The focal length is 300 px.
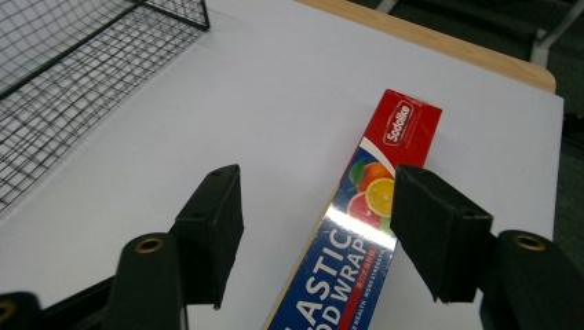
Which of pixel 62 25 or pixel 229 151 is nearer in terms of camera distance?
pixel 229 151

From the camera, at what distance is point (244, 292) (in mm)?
228

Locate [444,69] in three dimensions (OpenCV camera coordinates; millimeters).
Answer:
(189, -118, 369)

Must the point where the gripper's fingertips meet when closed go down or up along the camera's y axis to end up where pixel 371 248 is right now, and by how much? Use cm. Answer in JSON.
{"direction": "down", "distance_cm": 4.8}

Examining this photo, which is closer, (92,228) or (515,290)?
(515,290)

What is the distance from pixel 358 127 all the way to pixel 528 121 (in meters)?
0.19

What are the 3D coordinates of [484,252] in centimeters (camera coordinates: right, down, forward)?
(4.6, 2.1, 7.1)

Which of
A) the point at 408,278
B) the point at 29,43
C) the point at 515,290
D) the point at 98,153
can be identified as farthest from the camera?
the point at 29,43

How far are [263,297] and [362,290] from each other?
0.08 meters

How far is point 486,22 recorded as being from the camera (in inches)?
60.65

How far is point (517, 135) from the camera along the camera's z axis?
32.0cm

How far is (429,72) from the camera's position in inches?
14.32

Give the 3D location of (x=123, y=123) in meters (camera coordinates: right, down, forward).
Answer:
(-0.172, -0.043, 0.304)

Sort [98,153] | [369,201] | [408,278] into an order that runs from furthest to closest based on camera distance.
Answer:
1. [98,153]
2. [408,278]
3. [369,201]

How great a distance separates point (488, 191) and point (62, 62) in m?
0.48

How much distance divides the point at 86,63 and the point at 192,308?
0.30m

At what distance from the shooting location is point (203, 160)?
28.6 cm

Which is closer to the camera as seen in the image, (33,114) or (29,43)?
(33,114)

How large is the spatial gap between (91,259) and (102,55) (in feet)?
0.81

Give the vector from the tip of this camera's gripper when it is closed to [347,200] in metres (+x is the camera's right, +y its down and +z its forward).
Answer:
(0.031, 0.018, 0.100)

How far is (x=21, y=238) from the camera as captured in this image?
0.789ft

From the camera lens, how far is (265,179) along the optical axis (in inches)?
10.95

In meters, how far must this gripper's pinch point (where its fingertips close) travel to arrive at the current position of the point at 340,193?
0.11

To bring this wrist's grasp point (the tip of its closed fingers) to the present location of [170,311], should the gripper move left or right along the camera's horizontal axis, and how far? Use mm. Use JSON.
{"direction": "left", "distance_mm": 28}

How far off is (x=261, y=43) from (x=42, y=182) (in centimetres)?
27.5

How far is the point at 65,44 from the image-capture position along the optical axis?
0.36 metres

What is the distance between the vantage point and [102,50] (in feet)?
1.17
